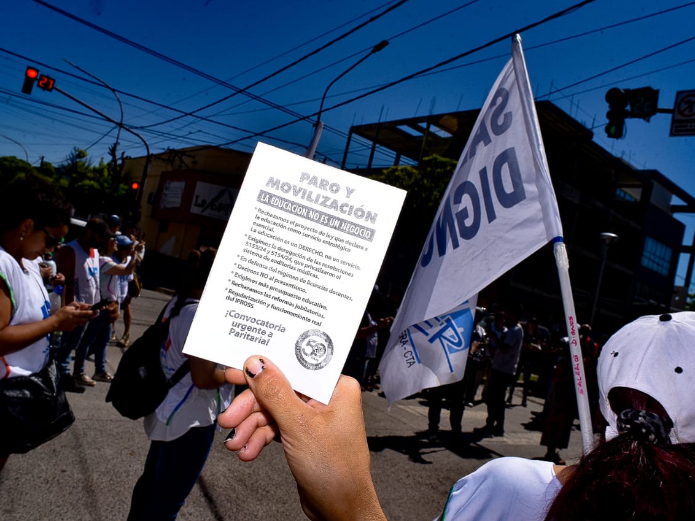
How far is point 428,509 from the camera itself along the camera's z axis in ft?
14.4

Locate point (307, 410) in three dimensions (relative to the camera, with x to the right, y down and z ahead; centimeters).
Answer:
(-8, 28, 95)

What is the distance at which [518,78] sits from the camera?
2.39m

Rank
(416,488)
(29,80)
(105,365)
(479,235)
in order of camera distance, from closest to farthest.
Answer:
(479,235) < (416,488) < (105,365) < (29,80)

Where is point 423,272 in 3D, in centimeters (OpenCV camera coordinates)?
(38, 6, 246)

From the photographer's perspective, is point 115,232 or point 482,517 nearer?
point 482,517

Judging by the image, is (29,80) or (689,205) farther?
(689,205)

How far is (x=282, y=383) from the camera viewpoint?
37.6 inches

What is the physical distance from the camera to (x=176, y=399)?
241 centimetres

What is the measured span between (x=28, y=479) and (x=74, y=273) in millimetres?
2304

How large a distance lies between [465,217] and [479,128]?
1.69ft

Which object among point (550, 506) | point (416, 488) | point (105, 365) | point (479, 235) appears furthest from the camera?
point (105, 365)

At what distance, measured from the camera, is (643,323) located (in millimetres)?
1139

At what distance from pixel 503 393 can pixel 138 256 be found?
6.04 metres

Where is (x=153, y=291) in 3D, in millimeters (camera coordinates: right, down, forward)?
(-7464, 1206, 19158)

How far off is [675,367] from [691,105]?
749 cm

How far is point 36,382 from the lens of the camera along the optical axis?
2138 millimetres

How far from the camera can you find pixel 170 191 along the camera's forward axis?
103ft

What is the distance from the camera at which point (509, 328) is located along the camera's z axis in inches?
301

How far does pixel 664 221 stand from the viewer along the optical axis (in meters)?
36.1

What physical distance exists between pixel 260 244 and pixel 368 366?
8.22 m

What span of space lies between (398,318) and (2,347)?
5.71 feet

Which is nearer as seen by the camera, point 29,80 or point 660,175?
point 29,80
